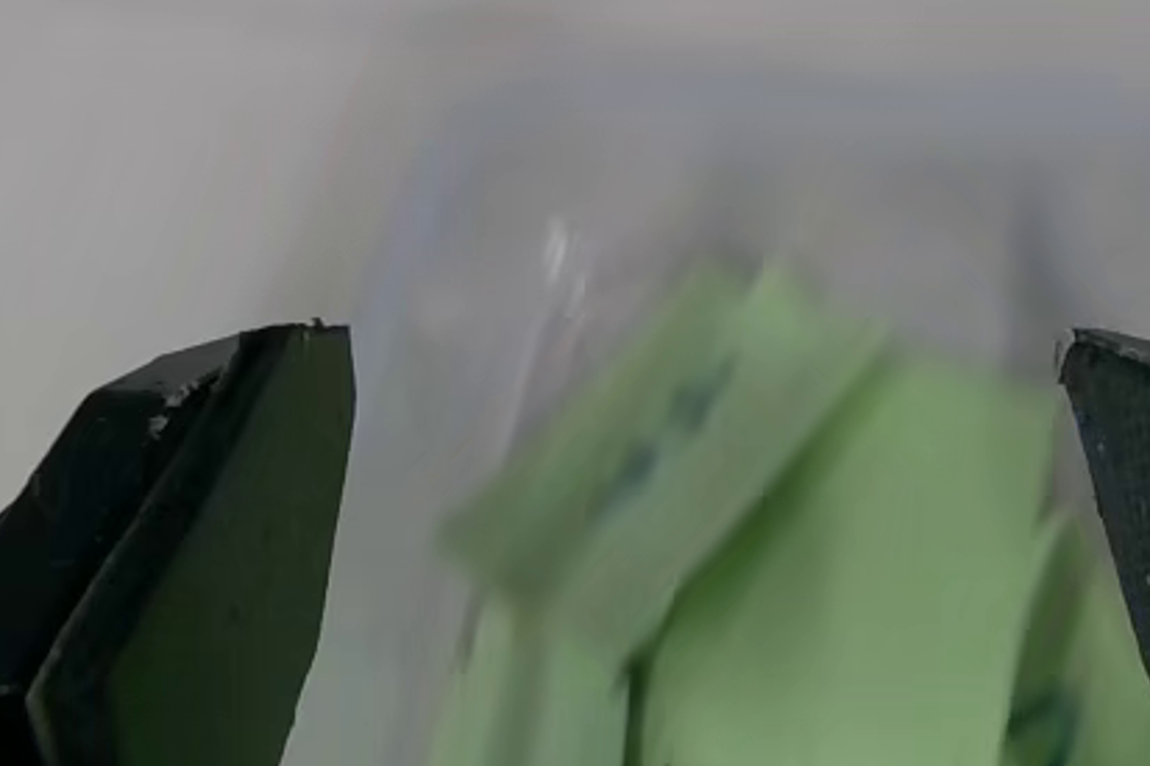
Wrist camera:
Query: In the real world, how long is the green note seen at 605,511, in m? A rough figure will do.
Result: Approximately 0.08m.
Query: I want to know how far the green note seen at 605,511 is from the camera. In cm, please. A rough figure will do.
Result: Approximately 20cm.
